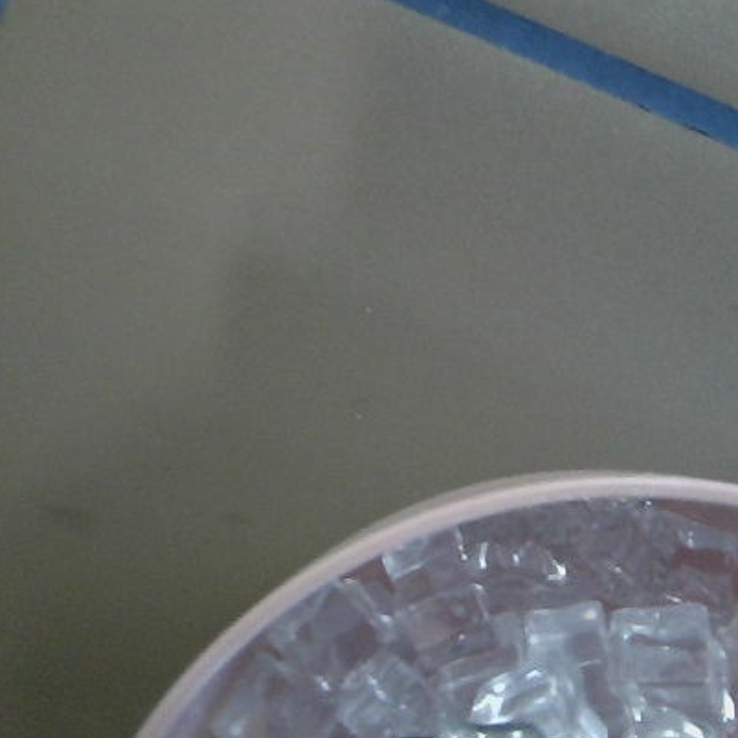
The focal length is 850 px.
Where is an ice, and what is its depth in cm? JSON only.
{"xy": [667, 652], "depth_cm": 19.2}
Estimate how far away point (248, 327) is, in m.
0.239
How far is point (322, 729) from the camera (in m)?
0.195
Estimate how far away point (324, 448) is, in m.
0.242
